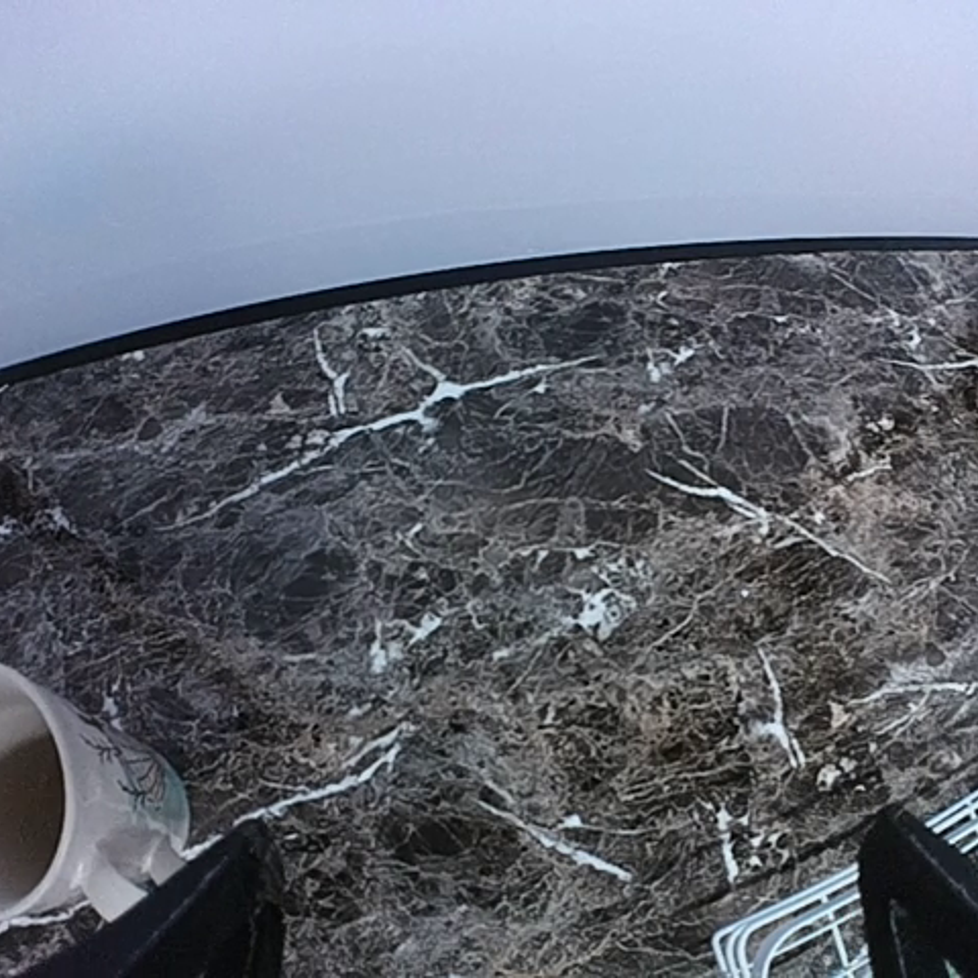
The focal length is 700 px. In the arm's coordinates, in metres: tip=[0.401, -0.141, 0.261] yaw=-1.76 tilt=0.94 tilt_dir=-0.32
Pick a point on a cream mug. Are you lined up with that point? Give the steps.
Cream mug: at (51, 809)
Spot straight below the gripper: (483, 855)
Error right in the image ≈ -0.218 m
Error up in the image ≈ -0.006 m, after correcting for the viewing angle (in raw pixels, the point is above the landing spot)
Image right, in the arm's axes = (cos(yaw), sin(yaw)) = (cos(-1.76), sin(-1.76)) = (-0.188, -0.982)
Image up, in the arm's axes = (-sin(yaw), cos(yaw)) = (0.982, -0.188)
Move = error right × image right + error up × image up = -0.218 × (-0.188, -0.982) + (-0.006) × (0.982, -0.188) = (0.035, 0.215) m
New position = tip + move = (0.401, -0.141) + (0.035, 0.215) = (0.436, 0.074) m
Distance to move = √(0.035² + 0.215²) = 0.218 m
Lined up (within 0.02 m)? 0.218 ≥ 0.02, so no
